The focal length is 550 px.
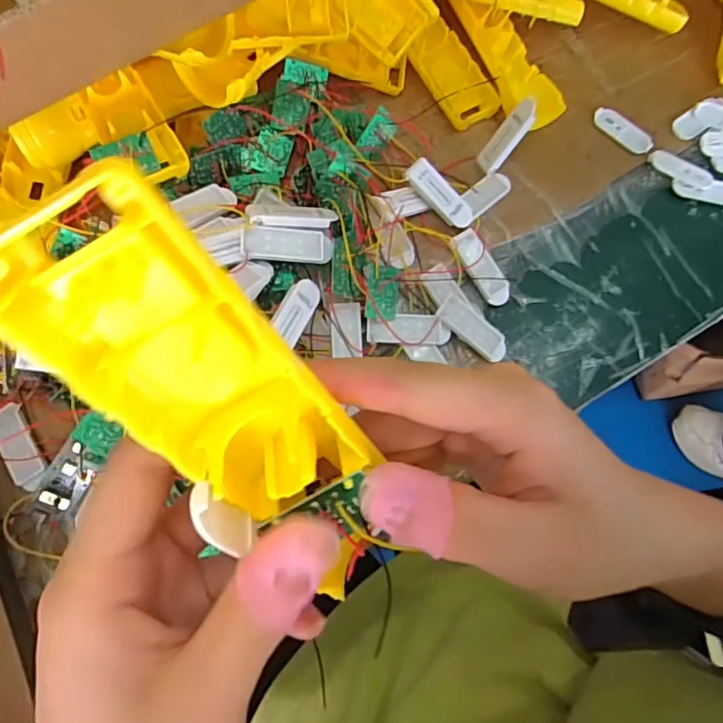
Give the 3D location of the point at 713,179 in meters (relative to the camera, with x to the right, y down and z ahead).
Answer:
(0.268, -0.139, 0.397)

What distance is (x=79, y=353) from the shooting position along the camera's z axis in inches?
4.84

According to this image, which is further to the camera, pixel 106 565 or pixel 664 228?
pixel 664 228

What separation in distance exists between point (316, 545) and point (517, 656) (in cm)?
33.3

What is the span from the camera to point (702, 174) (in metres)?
0.396

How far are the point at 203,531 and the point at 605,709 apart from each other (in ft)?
1.021

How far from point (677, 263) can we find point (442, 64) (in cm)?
23.8

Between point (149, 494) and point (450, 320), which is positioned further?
point (450, 320)

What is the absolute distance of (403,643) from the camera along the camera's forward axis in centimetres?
46.0

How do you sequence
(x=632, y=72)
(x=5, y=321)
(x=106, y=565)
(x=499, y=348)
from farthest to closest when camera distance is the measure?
(x=632, y=72) > (x=499, y=348) > (x=106, y=565) > (x=5, y=321)

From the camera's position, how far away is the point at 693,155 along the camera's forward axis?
0.415 metres

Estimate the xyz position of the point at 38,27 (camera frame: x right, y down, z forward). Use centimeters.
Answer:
(-14.2, -14.7, 23.0)

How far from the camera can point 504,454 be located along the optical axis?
16.2 centimetres

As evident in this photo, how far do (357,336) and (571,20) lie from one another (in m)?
0.318

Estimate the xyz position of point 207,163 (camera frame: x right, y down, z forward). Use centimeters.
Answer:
(-10.3, -13.4, 35.7)

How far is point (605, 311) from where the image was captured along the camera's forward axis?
39.0 cm

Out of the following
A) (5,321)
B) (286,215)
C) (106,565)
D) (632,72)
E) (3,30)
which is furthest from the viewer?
(632,72)

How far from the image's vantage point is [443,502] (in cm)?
15.1

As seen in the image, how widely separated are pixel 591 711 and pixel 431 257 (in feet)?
0.988

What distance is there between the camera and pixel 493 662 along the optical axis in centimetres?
41.8

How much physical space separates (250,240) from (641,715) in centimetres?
34.5

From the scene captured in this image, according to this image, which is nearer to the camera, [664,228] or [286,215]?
[286,215]

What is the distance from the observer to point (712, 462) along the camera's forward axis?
3.619 feet
